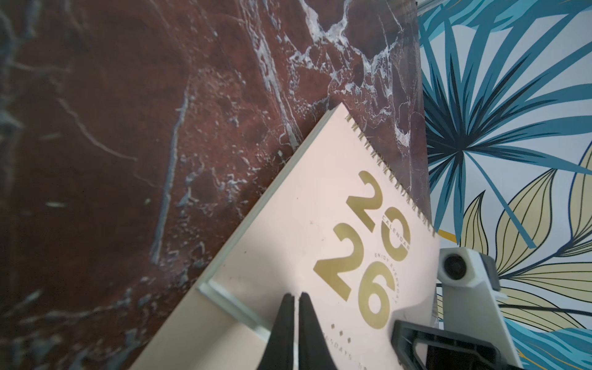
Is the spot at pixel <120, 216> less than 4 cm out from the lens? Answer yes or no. no
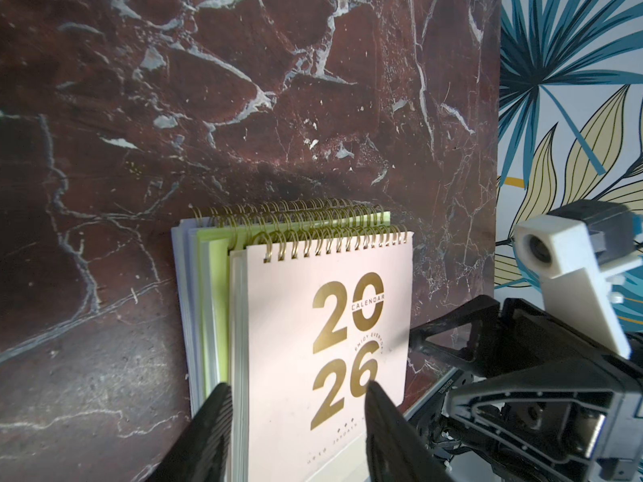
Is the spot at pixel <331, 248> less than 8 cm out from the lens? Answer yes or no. no
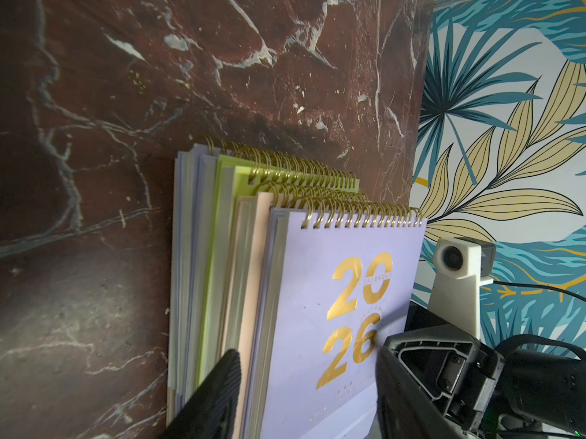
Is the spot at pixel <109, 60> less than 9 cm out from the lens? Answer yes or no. no
